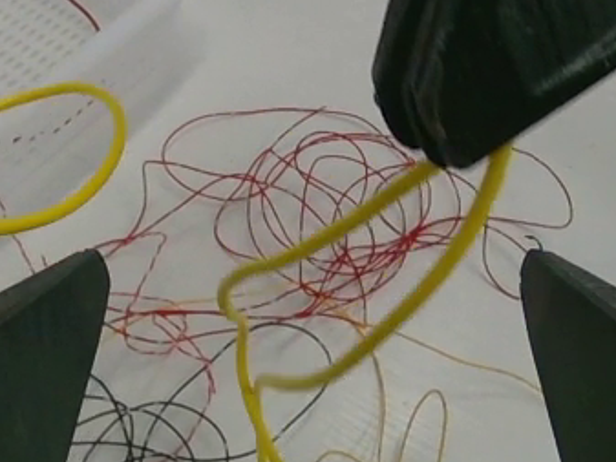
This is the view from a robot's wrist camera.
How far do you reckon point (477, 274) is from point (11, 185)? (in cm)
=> 30.7
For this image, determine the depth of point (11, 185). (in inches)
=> 17.9
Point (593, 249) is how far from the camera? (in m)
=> 0.490
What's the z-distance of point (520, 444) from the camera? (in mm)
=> 415
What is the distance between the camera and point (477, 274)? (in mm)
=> 472
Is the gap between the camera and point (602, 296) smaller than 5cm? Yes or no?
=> No.
